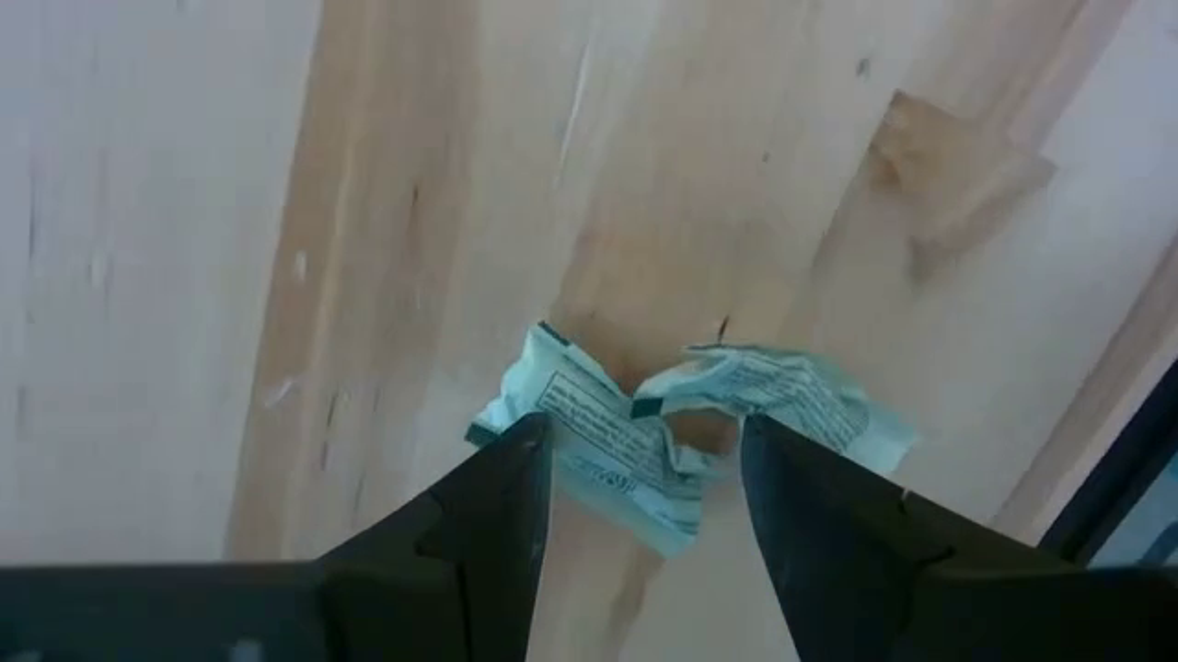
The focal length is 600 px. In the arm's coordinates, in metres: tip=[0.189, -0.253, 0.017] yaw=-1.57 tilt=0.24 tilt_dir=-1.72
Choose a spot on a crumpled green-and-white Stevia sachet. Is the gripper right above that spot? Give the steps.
Crumpled green-and-white Stevia sachet: pixel (593, 422)
Going straight down, the gripper lands at: (648, 439)
Error right in the picture ≈ -0.010 m
Error up in the picture ≈ 0.005 m
Picture right, in the arm's axes = (cos(yaw), sin(yaw)) = (cos(-1.57), sin(-1.57)) = (0.001, -1.000)
Picture up, in the arm's axes = (-sin(yaw), cos(yaw)) = (1.000, 0.001)
Move = error right × picture right + error up × picture up = -0.010 × (0.001, -1.000) + 0.005 × (1.000, 0.001) = (0.005, 0.010) m
New position = tip + move = (0.189, -0.253) + (0.005, 0.010) = (0.194, -0.243) m
Distance to move = √(0.005² + 0.010²) = 0.011 m
Lined up (within 0.02 m)? 0.011 < 0.02, so yes
